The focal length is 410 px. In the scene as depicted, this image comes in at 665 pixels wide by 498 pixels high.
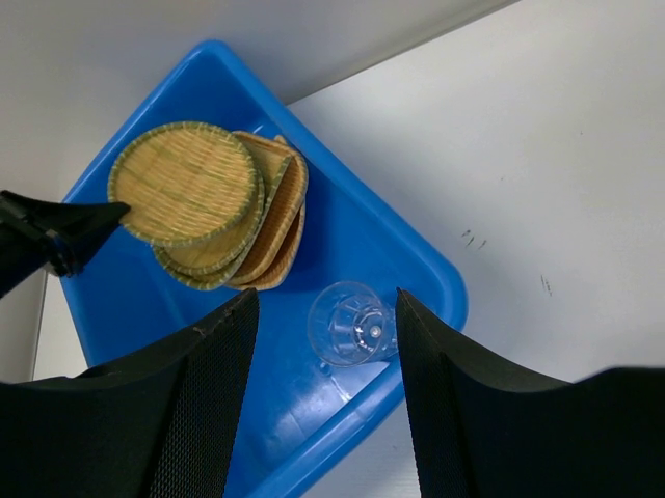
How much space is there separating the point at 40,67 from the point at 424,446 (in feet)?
2.206

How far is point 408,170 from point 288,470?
1.178 ft

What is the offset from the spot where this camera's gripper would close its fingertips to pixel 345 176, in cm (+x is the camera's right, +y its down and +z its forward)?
(0.9, -8.3, 22.9)

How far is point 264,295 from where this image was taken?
55.7cm

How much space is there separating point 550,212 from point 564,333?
0.413ft

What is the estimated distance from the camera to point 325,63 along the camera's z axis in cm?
59.9

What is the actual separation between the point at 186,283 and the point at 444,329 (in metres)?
0.475

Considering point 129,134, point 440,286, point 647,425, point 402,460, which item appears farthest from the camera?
point 129,134

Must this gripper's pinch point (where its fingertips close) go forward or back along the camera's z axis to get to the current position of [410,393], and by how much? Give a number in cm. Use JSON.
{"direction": "back", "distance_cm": 3.7}

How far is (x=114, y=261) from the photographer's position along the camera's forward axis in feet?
2.004

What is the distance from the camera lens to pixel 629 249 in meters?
0.387

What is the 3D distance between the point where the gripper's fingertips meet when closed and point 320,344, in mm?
262

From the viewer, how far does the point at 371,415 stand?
30.3 centimetres

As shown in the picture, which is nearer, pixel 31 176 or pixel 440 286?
pixel 440 286

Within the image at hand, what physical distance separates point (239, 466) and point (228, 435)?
443mm

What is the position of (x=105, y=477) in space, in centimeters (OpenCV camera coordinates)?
(-3.5, 3.4, 6.0)

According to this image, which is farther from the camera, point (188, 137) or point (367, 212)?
point (188, 137)

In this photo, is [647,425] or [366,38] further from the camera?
[366,38]

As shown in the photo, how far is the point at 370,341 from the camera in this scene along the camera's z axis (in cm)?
43.8

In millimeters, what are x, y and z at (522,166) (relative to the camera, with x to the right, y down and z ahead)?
(202, -89, 454)

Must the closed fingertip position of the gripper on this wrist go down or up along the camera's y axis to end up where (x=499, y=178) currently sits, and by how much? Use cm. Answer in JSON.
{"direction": "up", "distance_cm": 9.5}

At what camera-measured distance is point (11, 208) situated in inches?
16.06

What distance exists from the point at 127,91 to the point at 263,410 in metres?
0.492

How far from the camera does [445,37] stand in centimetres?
54.9

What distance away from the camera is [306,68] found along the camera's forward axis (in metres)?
0.602

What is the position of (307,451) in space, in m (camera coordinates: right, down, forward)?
(-0.027, 0.161, 0.316)

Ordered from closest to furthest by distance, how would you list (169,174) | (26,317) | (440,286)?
1. (440,286)
2. (169,174)
3. (26,317)
